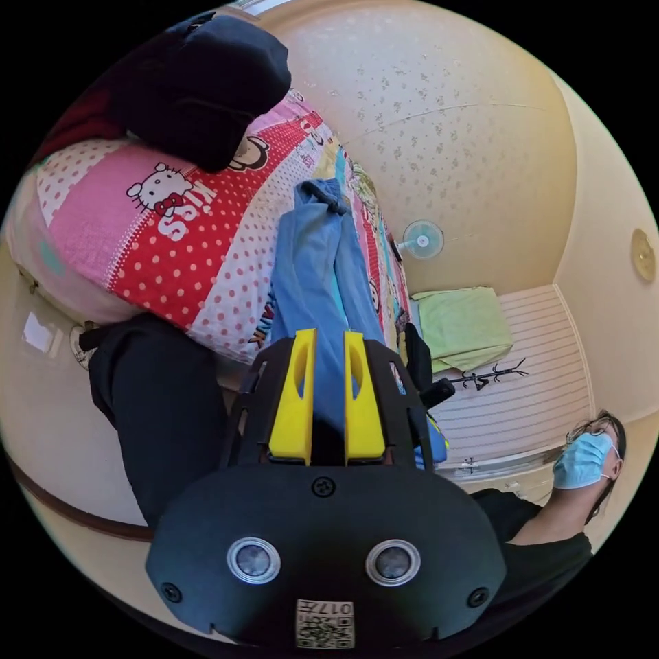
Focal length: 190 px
[request] distance camera the spot at (185, 273)
I need it in inches. Digits only.
[reply] 6
[request] Estimate the camera's range to the spot at (459, 260). I need it in inches. Digits only.
[reply] 69
[request] Depth comparison between the spot at (217, 215) and the spot at (397, 202): which is farther?
[reply] spot at (397, 202)
[request] Distance between the spot at (480, 327) and the spot at (397, 202) please
I need it in inches. Digits only.
[reply] 63
